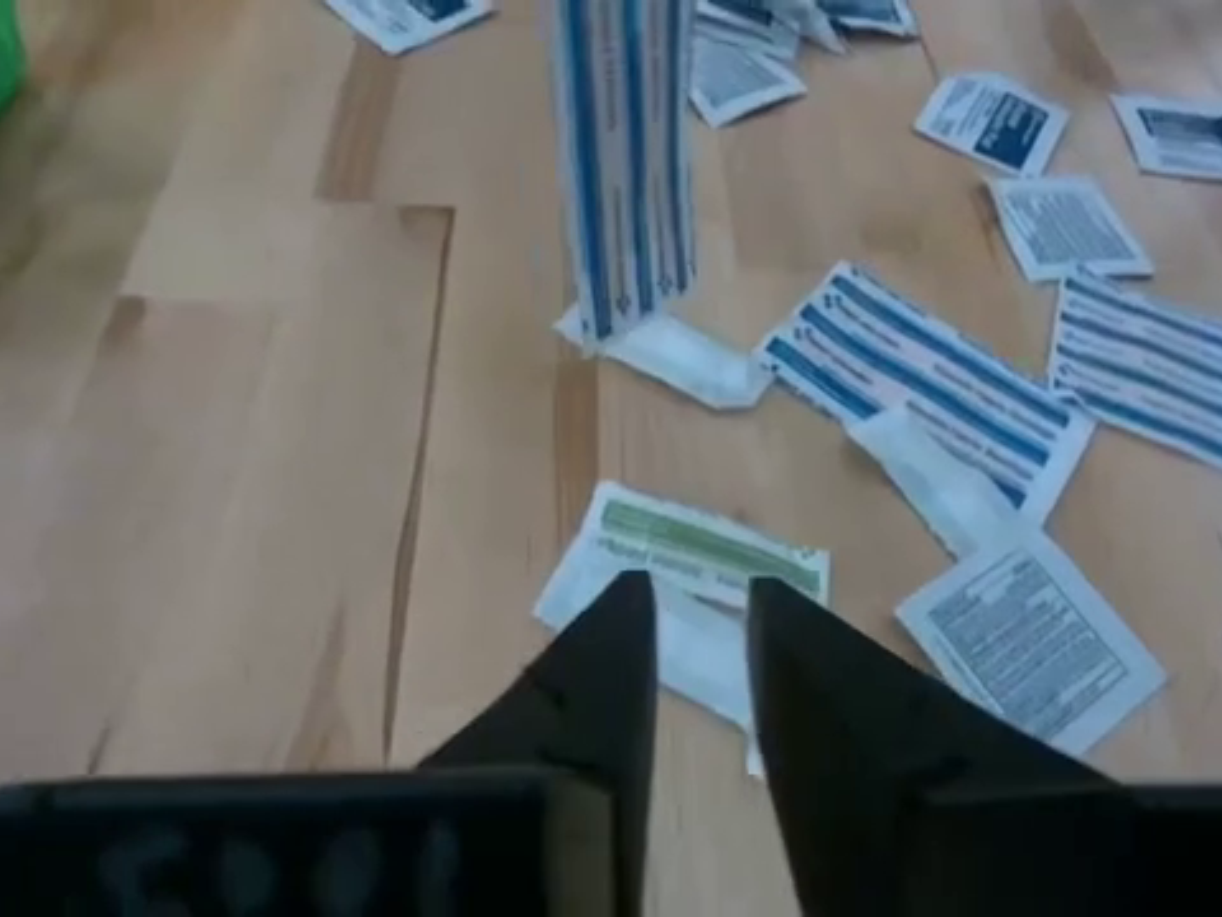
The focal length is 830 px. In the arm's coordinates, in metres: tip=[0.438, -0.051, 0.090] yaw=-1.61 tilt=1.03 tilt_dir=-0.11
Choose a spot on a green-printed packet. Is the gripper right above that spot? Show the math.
Green-printed packet: pixel (691, 561)
Spot straight below the gripper: (642, 788)
Offset right in the picture ≈ 0.012 m
Offset up in the picture ≈ 0.053 m
Picture right, in the arm's axes = (cos(yaw), sin(yaw)) = (cos(-1.61), sin(-1.61)) = (-0.039, -0.999)
Picture up, in the arm's axes = (-sin(yaw), cos(yaw)) = (0.999, -0.039)
Move = offset right × picture right + offset up × picture up = 0.012 × (-0.039, -0.999) + 0.053 × (0.999, -0.039) = (0.052, -0.014) m
Target = tip + move = (0.438, -0.051) + (0.052, -0.014) = (0.490, -0.065) m
Length of the move = √(0.052² + (-0.014)²) = 0.054 m
Lined up (within 0.02 m)? 0.054 ≥ 0.02, so no
